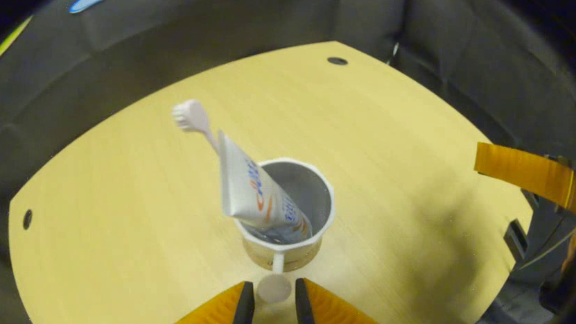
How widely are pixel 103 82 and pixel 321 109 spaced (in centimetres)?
38.6

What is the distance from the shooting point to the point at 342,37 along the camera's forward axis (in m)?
0.489

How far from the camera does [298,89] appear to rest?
1.182 ft

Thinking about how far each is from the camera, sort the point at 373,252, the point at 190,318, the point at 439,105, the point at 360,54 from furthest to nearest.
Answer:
the point at 360,54, the point at 439,105, the point at 373,252, the point at 190,318

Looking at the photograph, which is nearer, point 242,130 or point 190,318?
point 190,318

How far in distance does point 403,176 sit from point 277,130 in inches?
7.04

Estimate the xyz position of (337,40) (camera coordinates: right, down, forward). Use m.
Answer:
(0.135, -0.370, 0.497)

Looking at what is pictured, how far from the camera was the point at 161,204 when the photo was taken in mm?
226

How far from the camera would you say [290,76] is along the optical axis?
0.384 metres

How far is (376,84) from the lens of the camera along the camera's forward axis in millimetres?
387

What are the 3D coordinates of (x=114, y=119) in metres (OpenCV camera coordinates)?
(-0.331, -0.111, 0.330)

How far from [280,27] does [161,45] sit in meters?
0.239

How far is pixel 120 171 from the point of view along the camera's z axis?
25.5cm

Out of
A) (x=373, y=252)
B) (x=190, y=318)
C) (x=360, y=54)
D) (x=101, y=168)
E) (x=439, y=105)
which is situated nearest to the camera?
(x=190, y=318)

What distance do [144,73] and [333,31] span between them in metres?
0.441

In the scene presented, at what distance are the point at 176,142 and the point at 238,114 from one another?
0.101m

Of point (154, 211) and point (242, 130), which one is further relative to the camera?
point (242, 130)

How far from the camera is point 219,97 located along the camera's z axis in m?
0.346

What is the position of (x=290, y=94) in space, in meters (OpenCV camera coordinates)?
(0.005, -0.126, 0.349)

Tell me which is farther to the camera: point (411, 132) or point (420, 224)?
point (411, 132)

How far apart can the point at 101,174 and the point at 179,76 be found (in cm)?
25.6

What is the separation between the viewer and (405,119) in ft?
1.090

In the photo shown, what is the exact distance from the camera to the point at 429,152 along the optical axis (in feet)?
0.942
